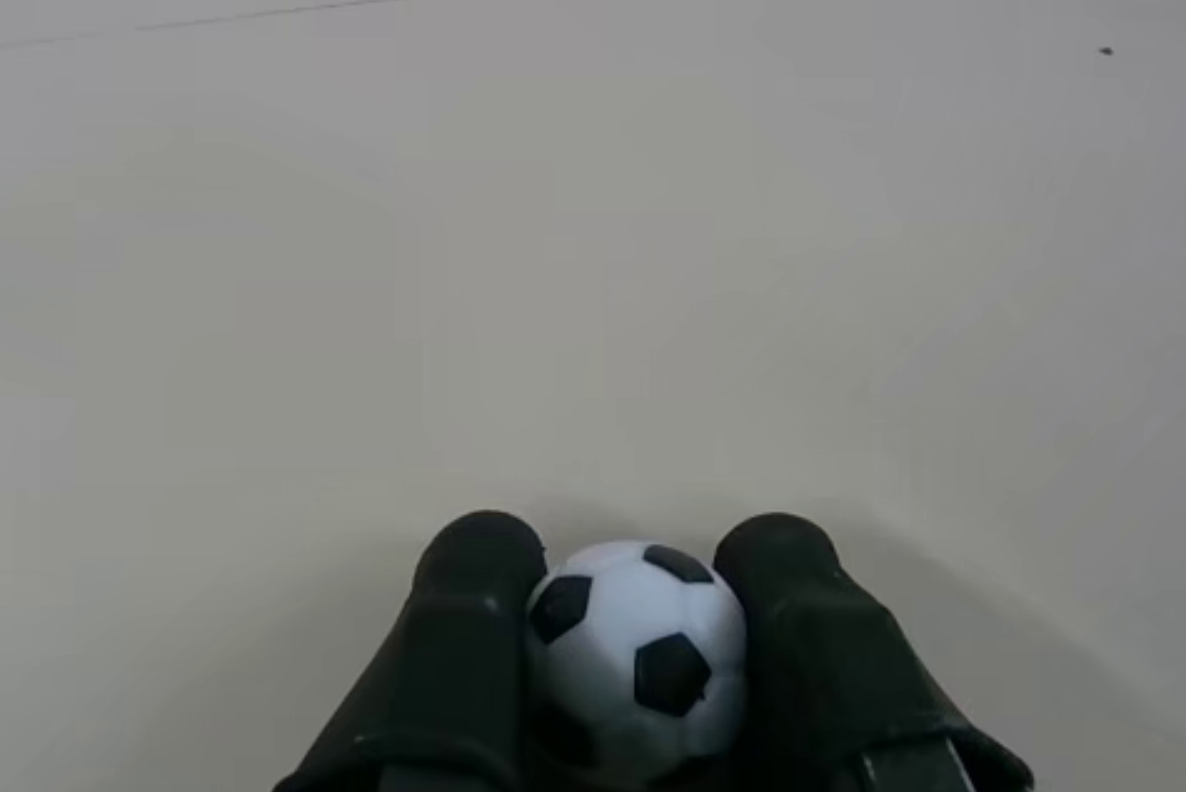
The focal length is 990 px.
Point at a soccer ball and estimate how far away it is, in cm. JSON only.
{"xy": [637, 660], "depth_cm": 7.6}
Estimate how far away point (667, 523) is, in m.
0.112
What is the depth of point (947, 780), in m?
0.060
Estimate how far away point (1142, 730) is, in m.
0.095
